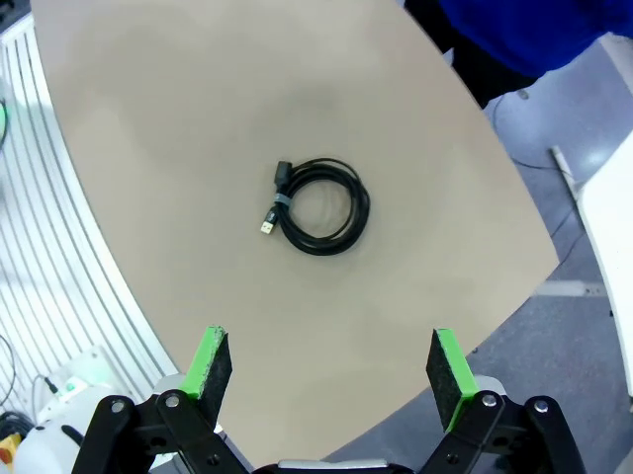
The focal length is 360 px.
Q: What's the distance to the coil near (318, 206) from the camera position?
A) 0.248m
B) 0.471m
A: B
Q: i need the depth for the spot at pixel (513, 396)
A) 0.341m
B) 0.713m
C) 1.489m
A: C
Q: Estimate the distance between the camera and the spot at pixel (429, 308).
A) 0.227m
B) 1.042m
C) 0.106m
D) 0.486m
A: D
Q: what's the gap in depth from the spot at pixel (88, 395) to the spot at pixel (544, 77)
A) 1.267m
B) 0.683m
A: A
